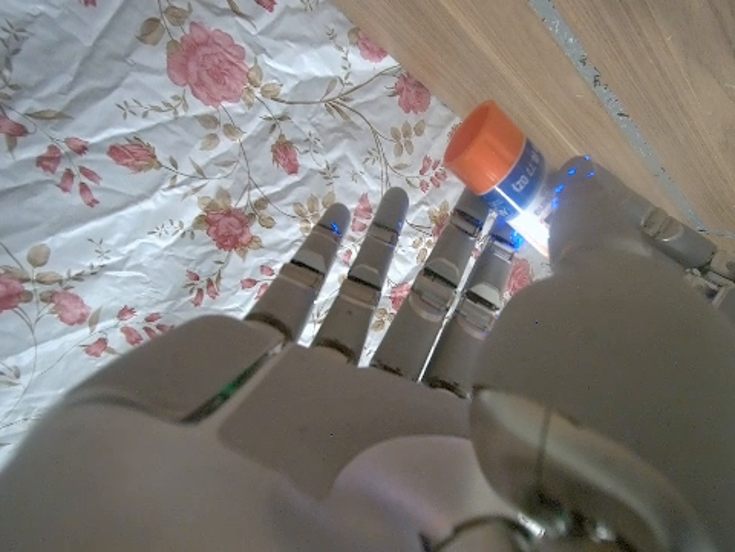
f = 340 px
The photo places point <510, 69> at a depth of three hundred seventy-six millimetres.
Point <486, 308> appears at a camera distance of one hundred twenty-two millimetres.
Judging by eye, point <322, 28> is four hundred sixty-two millimetres from the camera.
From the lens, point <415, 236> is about five hundred sixty-two millimetres away.
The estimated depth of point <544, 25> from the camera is two hundred ninety-two millimetres.
